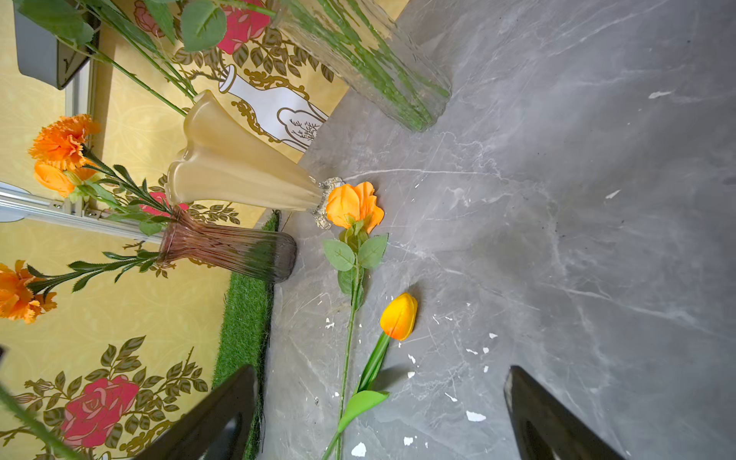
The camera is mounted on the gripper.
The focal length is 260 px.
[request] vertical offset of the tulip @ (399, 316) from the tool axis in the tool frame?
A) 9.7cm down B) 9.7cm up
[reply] A
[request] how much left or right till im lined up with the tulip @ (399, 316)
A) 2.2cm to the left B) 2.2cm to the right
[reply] B
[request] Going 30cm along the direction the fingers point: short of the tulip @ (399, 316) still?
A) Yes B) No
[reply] B
